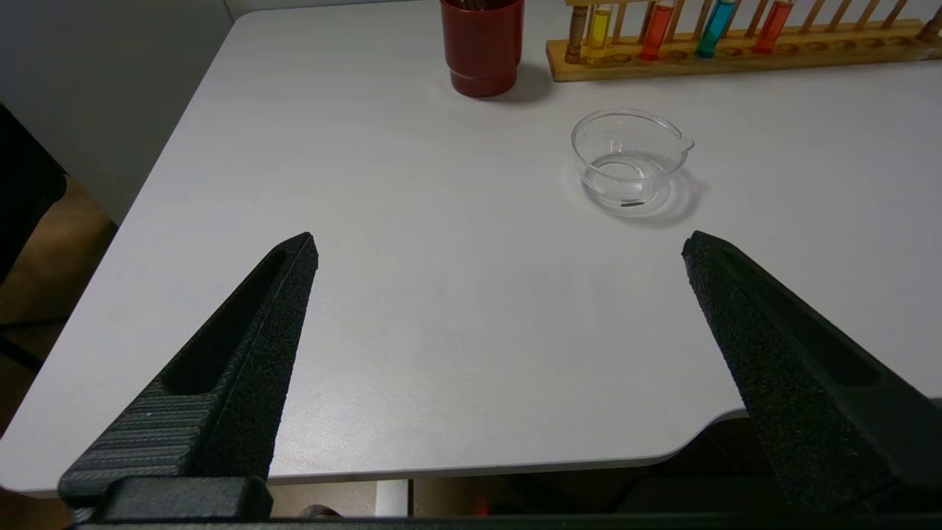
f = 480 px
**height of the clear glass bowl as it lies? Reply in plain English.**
Its top is 3.2 cm up.

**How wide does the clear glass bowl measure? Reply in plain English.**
Roughly 8.6 cm.

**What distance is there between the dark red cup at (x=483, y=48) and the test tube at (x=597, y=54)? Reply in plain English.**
They're about 13.1 cm apart.

